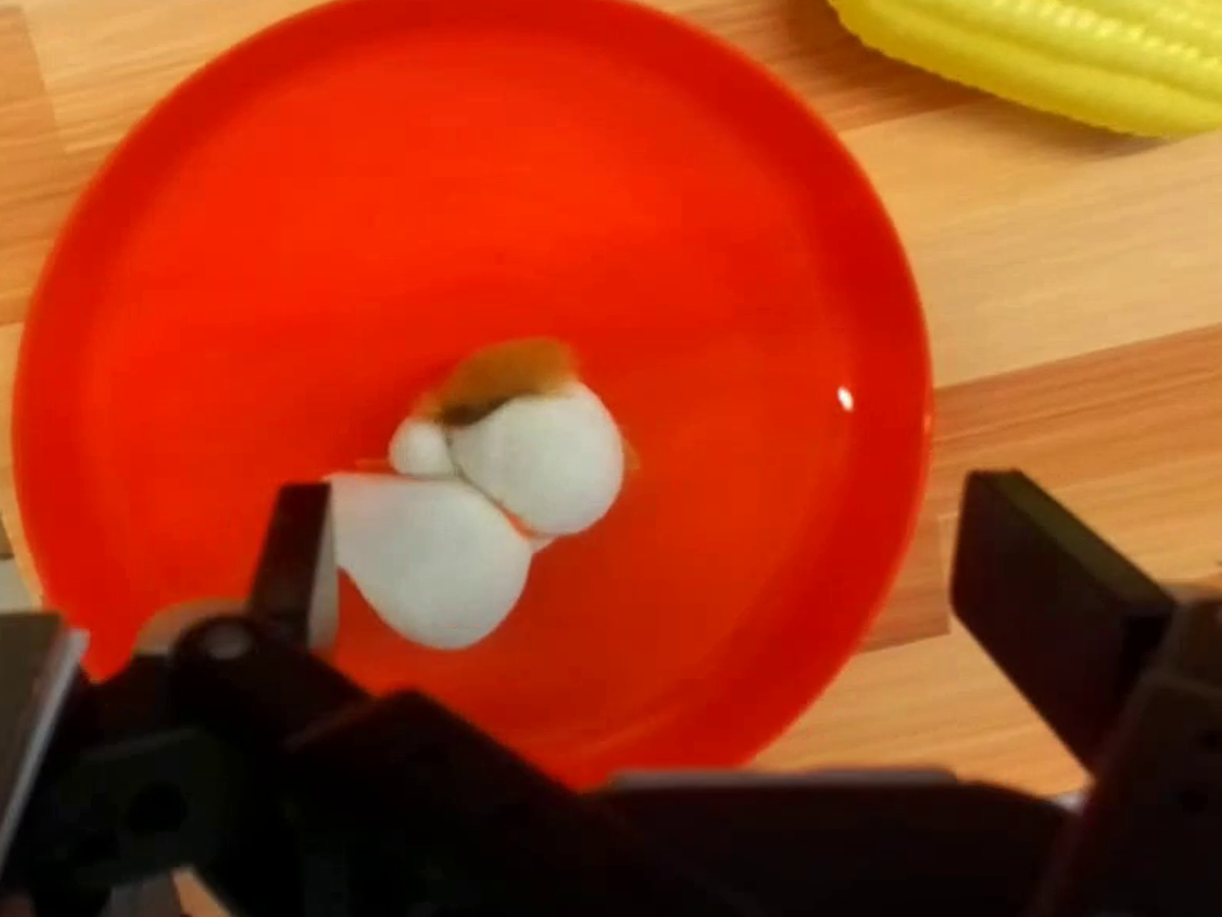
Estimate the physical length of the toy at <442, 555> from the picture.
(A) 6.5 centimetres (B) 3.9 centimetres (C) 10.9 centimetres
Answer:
(A)
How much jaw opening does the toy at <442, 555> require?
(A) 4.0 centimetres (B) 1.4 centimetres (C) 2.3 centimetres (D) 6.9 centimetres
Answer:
(A)
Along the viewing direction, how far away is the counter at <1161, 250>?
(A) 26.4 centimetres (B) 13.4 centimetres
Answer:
(A)
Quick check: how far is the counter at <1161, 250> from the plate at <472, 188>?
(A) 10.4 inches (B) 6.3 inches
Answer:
(B)
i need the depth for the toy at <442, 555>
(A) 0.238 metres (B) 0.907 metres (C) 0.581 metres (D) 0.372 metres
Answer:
(A)
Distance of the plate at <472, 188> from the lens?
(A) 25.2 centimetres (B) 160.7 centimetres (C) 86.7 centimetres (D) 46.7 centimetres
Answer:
(A)
